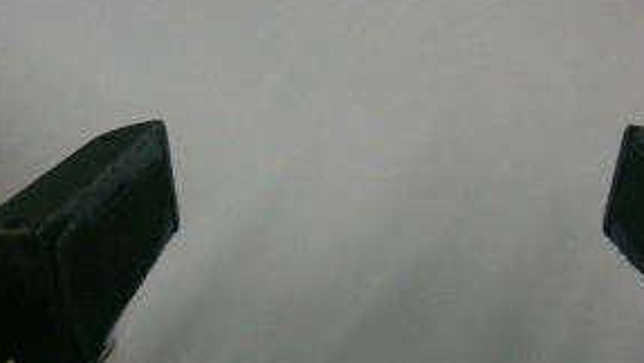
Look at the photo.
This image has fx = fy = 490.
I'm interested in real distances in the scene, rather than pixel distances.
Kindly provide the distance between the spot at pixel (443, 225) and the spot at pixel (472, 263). Roughly 1.4 centimetres in a straight line.
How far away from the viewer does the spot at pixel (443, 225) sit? Approximately 13.9 centimetres.
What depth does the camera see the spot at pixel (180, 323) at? About 14.4 centimetres from the camera.
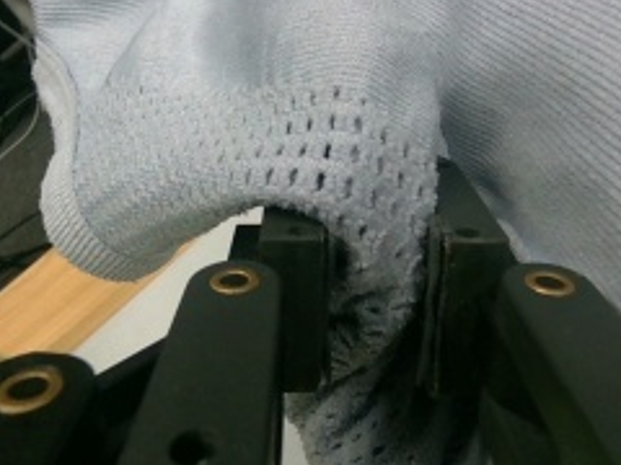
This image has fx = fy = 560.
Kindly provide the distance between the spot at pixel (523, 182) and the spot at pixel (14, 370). Roughly 9.1 centimetres in a straight line.
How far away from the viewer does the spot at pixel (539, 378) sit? Approximately 6.3 centimetres.
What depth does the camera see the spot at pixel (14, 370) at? About 6.4 centimetres from the camera.
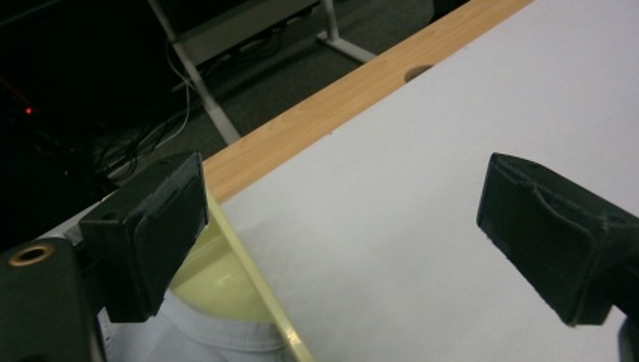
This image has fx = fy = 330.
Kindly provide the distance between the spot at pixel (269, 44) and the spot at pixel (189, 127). Roughly 75.5 centimetres in a straight line.
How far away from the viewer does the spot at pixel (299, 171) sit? Approximately 31.7 centimetres.
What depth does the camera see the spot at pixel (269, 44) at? About 197.3 centimetres from the camera.
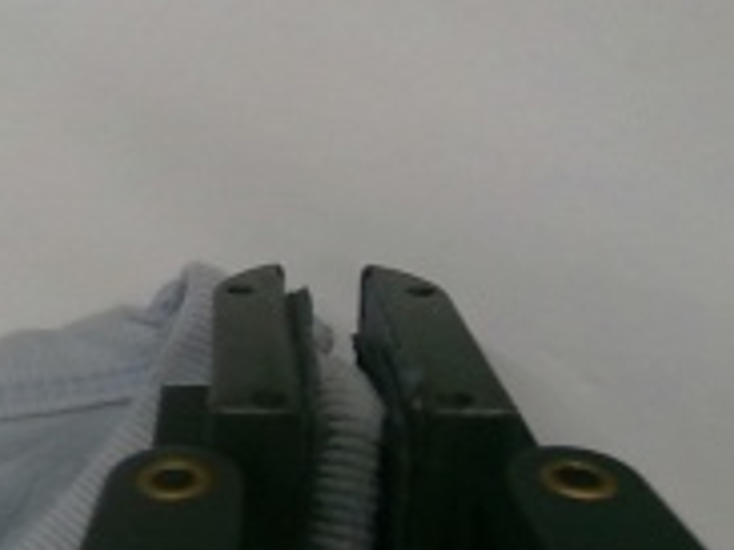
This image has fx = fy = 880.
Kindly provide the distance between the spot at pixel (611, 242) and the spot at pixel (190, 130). Roughly 6.7 centimetres in a straight line.
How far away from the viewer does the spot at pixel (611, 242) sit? Approximately 13.8 centimetres.
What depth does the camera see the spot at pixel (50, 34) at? About 13.9 centimetres from the camera.
